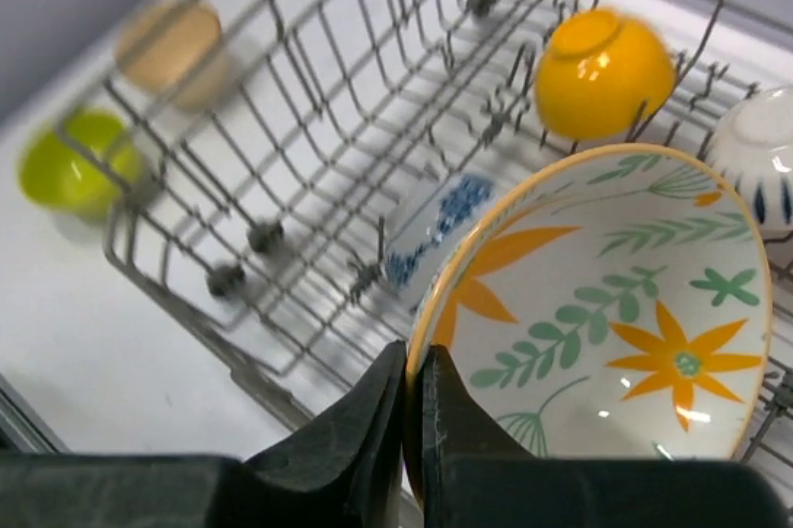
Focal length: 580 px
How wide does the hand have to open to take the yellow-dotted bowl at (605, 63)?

10.0 cm

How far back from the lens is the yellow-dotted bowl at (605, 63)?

41.1 cm

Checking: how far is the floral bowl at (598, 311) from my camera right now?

19.4 cm

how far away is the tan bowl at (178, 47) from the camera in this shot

61.6 cm

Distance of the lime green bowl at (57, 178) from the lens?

57.3 cm

